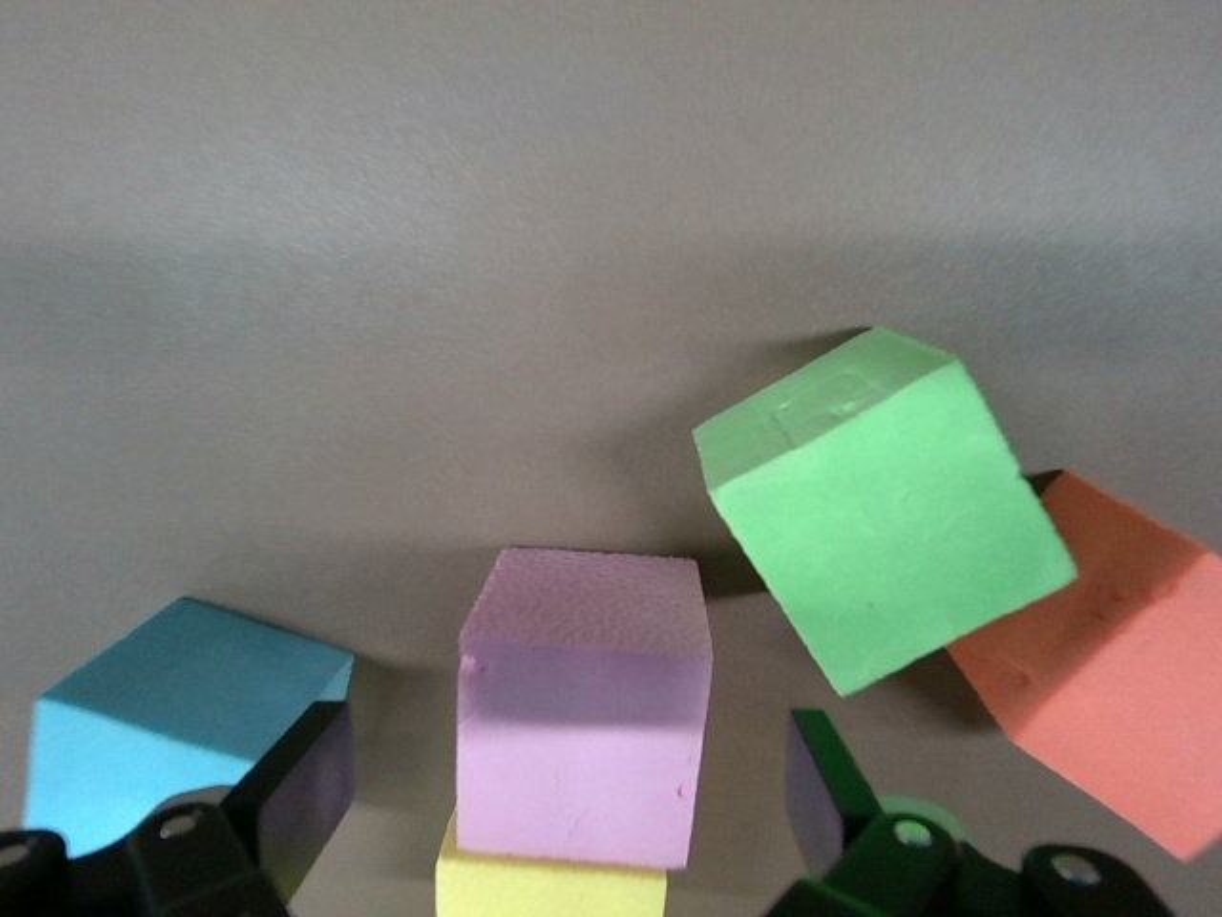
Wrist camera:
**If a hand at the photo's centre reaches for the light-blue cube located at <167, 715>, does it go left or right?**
Left.

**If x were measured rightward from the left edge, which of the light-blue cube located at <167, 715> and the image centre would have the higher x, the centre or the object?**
The centre.

